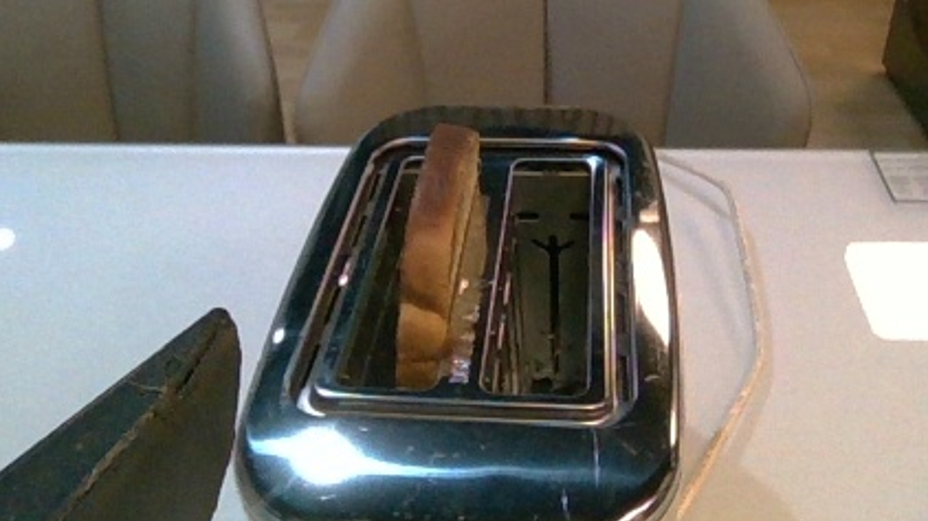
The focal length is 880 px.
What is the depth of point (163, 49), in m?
0.948
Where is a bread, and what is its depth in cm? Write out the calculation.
Location: (445, 194)
Opposite edges: (403, 251), (461, 262)
Apparent size = sqrt((461 - 403)**2 + (262 - 251)**2) = 59 px
Physical size ~ 2.3 cm
Distance = focal length * physical size / apparent size = 880 * 2.3 / 59 = 34.3 cm
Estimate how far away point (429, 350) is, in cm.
32.5
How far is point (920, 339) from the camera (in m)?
0.590
